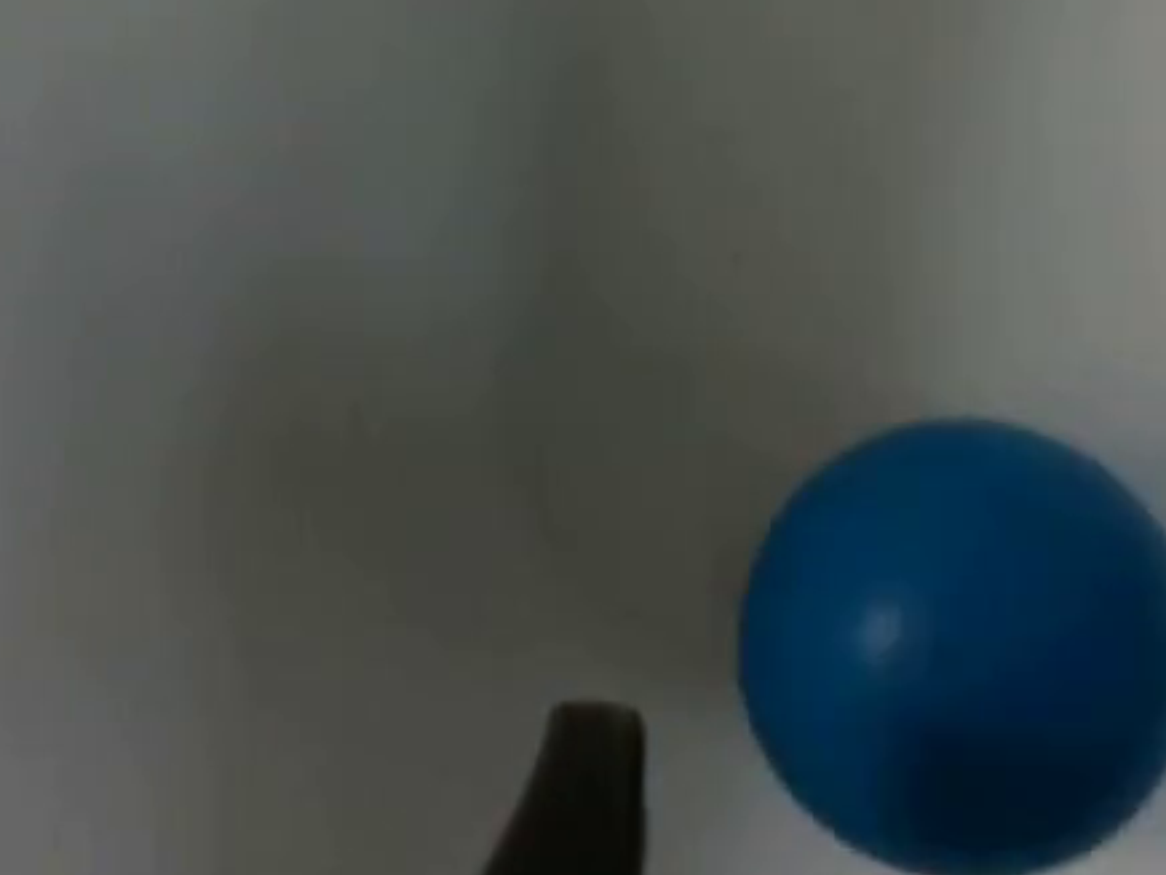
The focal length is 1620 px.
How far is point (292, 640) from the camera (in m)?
0.186
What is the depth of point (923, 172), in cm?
18.0
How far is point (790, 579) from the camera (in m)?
0.158
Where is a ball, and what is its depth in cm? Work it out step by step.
Location: (972, 643)
Endpoints: (917, 873), (1019, 430)
Size in the image = √((1019 - 917)² + (873 - 430)²) = 455 px
True size ≈ 4.4 cm
Distance from the camera = focal length × true size / size in the image = 1620 × 4.4 / 455 = 15.7 cm
